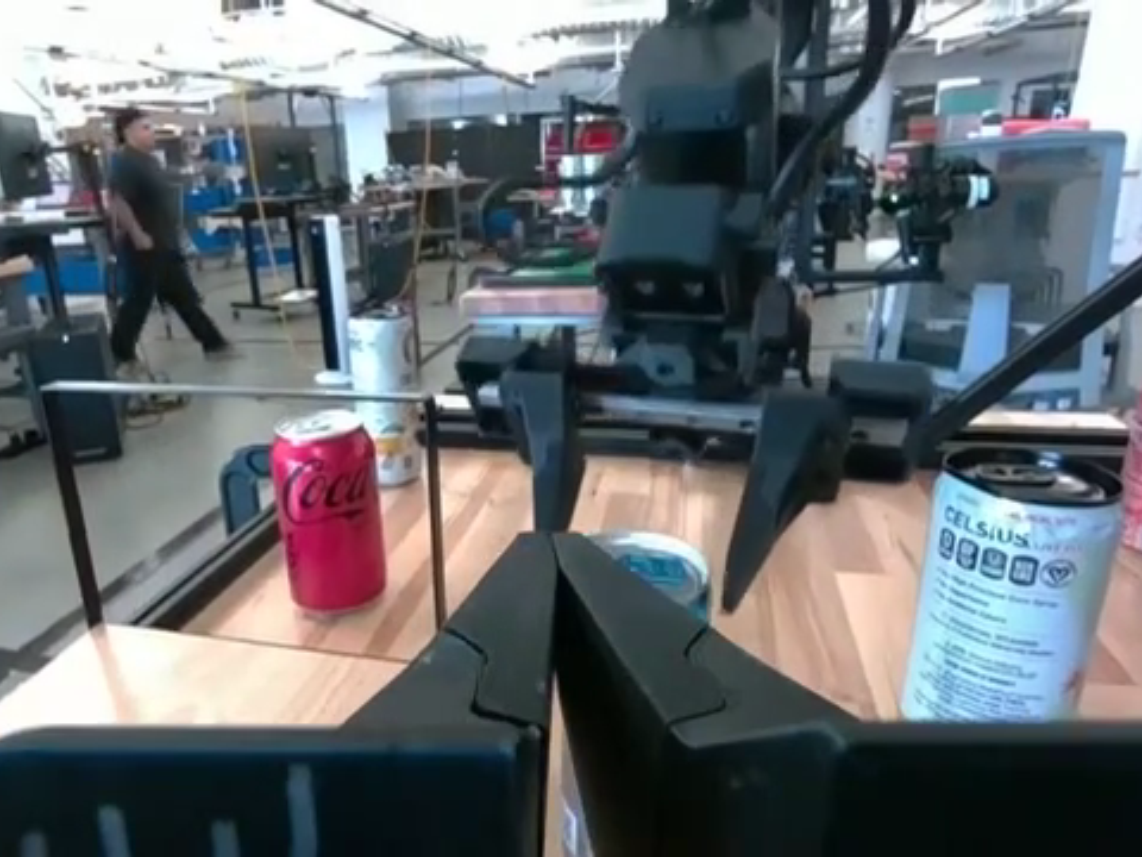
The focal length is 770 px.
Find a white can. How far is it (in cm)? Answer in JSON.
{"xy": [1026, 524], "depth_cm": 25.5}
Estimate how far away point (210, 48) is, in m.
4.584
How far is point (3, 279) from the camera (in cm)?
353.4
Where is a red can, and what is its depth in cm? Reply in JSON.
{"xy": [322, 448], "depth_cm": 46.8}
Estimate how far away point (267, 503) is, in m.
0.686
